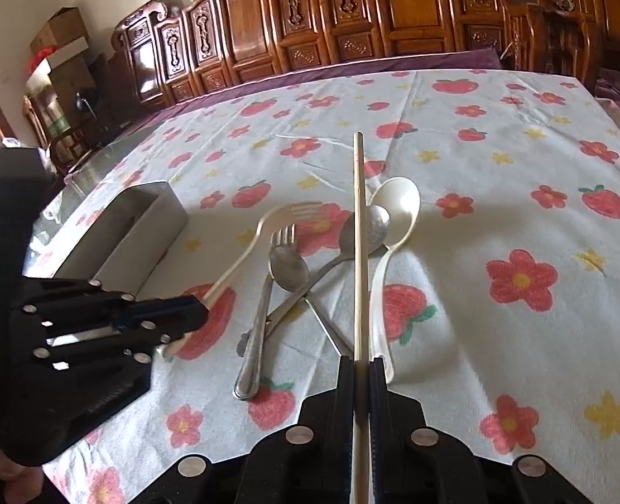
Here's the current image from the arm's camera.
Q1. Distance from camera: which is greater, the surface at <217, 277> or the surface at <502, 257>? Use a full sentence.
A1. Of the surface at <217, 277> and the surface at <502, 257>, the one with the larger depth is the surface at <217, 277>.

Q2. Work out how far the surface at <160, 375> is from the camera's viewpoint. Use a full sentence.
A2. In this image, the depth of the surface at <160, 375> is roughly 25 centimetres.

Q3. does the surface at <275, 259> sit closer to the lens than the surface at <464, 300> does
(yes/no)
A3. No

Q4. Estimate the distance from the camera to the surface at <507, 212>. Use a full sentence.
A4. The surface at <507, 212> sits 26 centimetres from the camera.

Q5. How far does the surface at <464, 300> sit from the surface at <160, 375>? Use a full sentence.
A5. The distance from the surface at <160, 375> to the surface at <464, 300> is 25 centimetres.

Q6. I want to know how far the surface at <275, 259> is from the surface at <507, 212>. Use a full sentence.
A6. A string stretched from the surface at <275, 259> to the surface at <507, 212> would measure 20 centimetres.

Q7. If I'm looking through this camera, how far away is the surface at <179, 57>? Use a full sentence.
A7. The distance between the lens and the surface at <179, 57> is 147 centimetres.

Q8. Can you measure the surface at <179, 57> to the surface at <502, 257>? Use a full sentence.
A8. The surface at <179, 57> and the surface at <502, 257> are 180 centimetres apart.

